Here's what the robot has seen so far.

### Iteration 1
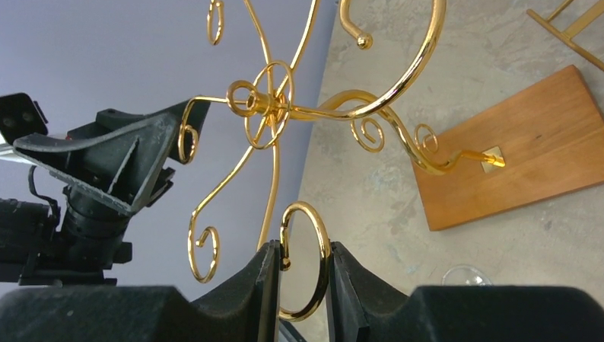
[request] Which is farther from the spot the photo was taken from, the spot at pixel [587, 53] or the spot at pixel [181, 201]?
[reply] the spot at pixel [181, 201]
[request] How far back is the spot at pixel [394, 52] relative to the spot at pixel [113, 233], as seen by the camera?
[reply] 0.228 meters
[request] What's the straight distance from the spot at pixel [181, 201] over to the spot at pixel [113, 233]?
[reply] 0.325 meters

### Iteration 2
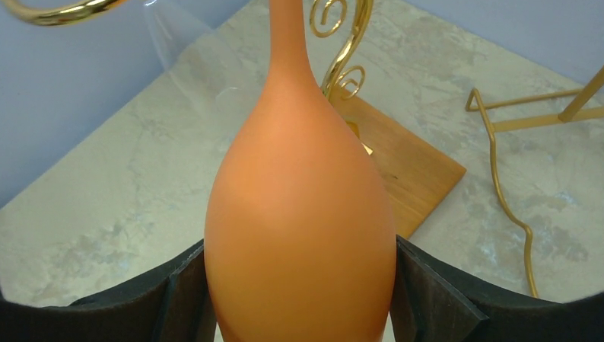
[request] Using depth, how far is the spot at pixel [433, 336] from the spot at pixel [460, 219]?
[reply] 0.301 meters

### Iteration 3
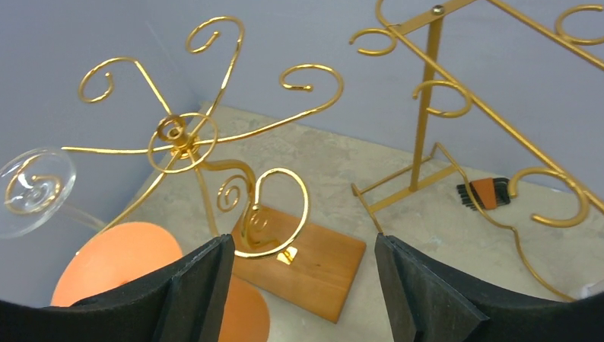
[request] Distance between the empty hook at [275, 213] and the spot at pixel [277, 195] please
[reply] 0.051 meters
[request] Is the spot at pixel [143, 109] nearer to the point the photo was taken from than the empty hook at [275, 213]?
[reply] nope
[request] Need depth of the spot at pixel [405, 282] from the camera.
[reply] 0.103 meters
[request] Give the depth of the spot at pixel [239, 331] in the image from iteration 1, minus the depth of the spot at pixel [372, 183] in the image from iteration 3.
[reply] -0.504 meters
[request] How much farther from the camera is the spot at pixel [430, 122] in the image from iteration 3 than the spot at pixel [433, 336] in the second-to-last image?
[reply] 0.414 meters

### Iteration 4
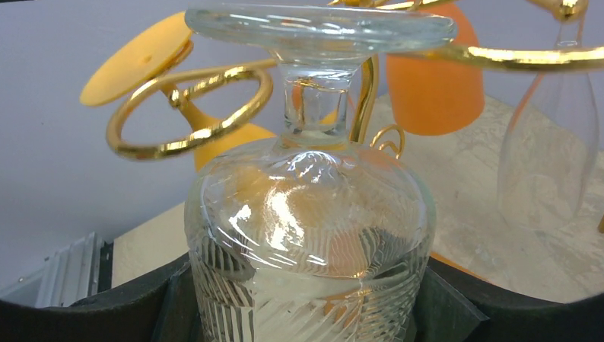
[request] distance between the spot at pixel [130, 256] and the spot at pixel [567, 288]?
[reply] 0.611 meters
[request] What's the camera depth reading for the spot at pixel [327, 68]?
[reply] 0.073 meters
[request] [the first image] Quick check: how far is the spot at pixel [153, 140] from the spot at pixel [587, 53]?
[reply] 0.399 meters
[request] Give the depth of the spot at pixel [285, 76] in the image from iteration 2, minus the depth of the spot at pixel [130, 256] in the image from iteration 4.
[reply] -0.472 meters
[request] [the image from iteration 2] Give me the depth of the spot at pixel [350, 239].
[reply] 0.091 meters
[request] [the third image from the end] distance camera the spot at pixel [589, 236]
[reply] 0.320 meters
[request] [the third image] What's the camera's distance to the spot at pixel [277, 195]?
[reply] 0.591 meters
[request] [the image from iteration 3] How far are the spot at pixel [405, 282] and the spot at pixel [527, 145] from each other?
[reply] 0.131 meters
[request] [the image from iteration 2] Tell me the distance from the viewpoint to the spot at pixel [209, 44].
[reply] 0.565 meters
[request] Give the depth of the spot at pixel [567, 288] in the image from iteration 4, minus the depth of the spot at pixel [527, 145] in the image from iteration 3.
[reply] 0.146 meters
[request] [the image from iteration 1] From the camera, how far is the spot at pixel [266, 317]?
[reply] 0.085 meters
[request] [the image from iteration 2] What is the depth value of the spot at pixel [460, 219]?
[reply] 0.356 meters
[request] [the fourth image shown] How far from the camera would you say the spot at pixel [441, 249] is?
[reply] 0.399 meters
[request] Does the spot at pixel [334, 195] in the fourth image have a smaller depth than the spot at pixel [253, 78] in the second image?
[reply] yep
